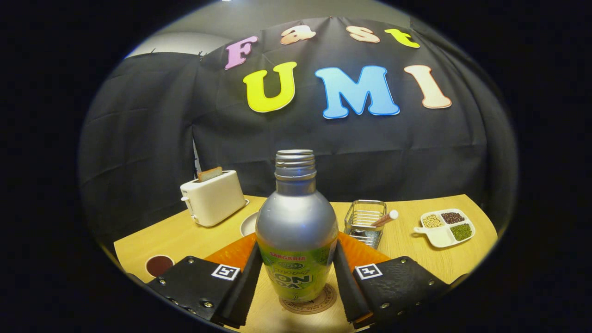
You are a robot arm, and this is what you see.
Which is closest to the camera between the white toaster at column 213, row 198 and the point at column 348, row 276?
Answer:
The point at column 348, row 276.
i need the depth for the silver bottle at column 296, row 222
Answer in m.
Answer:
Approx. 0.090 m.
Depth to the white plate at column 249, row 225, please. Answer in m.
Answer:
Approx. 0.390 m.
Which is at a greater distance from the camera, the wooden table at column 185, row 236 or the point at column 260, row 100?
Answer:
The point at column 260, row 100.
